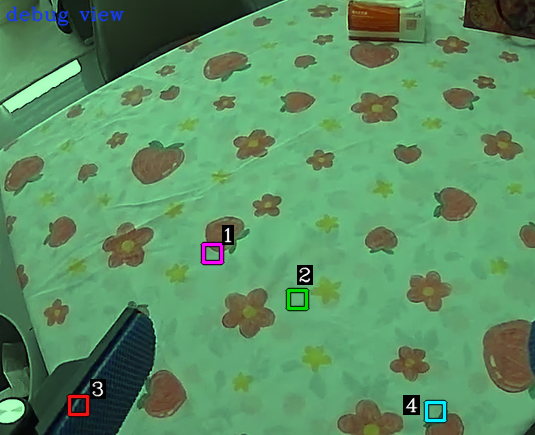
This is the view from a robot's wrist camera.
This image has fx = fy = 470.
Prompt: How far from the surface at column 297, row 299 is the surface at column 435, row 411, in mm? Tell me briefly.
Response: 177mm or so.

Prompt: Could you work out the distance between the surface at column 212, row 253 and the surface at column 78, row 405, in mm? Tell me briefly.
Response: About 432mm apart.

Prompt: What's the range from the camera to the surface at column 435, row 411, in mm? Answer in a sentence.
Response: The depth is 369mm.

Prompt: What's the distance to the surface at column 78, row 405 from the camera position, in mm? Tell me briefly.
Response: Looks like 88mm.

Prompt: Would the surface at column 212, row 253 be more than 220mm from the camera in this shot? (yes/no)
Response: Yes

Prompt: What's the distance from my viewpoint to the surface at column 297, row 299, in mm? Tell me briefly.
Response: 467mm or so.

